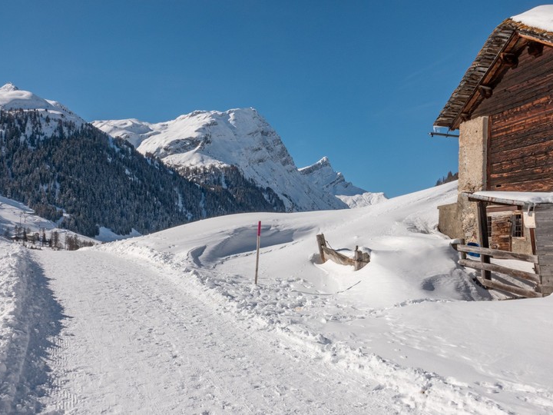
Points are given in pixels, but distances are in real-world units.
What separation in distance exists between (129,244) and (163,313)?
726 inches

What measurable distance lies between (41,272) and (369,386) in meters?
13.3

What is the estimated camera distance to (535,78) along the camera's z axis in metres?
13.6

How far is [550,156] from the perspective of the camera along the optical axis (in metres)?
12.9

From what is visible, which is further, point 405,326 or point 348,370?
point 405,326

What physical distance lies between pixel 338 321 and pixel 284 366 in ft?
8.77

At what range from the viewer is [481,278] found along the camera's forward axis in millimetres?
11315

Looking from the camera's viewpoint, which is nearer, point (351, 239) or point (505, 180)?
point (505, 180)

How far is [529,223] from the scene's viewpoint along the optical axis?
9.20m

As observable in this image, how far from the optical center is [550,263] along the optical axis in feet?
29.7

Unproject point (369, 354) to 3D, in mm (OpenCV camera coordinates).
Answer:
(1307, 2081, 5416)

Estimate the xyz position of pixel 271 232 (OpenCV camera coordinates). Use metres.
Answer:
(-0.31, 1.52, 23.22)

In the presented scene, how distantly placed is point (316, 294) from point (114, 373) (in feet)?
24.1

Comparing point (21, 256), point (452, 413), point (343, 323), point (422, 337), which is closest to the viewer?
point (452, 413)

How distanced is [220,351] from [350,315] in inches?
144

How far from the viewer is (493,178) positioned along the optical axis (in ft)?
50.8

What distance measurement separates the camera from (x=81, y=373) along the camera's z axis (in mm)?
4888

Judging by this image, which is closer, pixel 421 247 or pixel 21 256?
pixel 421 247

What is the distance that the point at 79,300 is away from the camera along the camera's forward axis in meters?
9.18

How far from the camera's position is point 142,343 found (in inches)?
240

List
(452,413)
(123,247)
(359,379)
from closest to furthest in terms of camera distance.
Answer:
1. (452,413)
2. (359,379)
3. (123,247)

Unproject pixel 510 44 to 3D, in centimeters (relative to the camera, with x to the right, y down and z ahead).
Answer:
(870, -604, 1427)

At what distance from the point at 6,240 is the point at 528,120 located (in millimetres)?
51707
